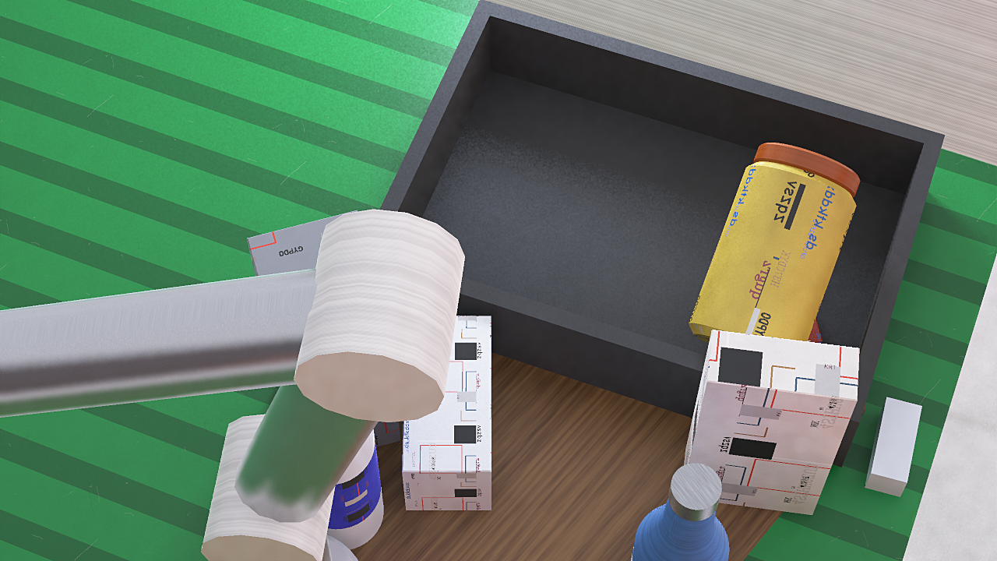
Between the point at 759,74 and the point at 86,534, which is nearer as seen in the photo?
the point at 86,534

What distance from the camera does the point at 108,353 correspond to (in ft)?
2.930

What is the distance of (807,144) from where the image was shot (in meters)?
1.426

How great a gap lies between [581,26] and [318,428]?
3.040ft

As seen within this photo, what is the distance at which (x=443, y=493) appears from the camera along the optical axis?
1273mm

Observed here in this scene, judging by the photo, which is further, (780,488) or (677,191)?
(677,191)

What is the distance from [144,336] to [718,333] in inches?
16.53

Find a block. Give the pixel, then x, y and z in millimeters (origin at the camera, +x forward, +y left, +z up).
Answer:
[893,446], at (1299, -285, -120)

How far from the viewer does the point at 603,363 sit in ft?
4.319

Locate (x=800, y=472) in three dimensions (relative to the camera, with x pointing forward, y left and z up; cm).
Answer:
(124.0, -20.8, -13.2)

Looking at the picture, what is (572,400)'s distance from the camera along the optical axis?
1345 mm

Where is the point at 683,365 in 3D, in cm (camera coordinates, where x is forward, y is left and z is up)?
(127.6, -13.1, -6.0)

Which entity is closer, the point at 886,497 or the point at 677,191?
the point at 886,497

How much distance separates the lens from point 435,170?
4.655 ft

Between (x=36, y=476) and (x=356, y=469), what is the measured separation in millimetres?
279

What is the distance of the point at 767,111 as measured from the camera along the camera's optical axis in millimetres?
1409

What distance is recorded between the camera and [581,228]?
1.418 metres

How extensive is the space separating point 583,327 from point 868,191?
0.295 meters
